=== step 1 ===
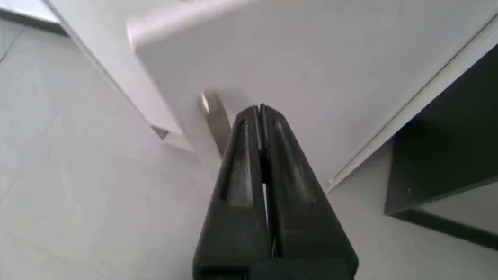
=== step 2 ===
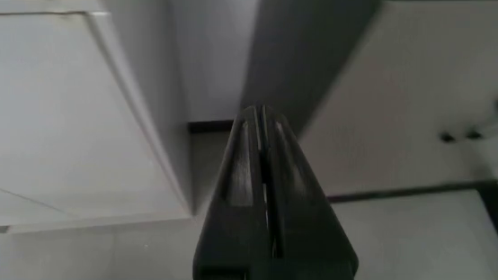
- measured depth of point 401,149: 58.1 centimetres
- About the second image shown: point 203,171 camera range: 103.6 centimetres
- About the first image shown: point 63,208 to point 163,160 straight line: 36.4 centimetres
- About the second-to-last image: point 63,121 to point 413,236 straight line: 124.1 centimetres
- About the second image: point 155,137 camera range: 38.0 centimetres
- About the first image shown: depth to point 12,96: 111.1 centimetres
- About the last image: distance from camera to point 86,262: 89.6 centimetres
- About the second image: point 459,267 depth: 104.2 centimetres
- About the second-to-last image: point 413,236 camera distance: 90.0 centimetres
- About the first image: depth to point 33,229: 94.8 centimetres
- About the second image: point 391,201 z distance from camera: 109.5 centimetres
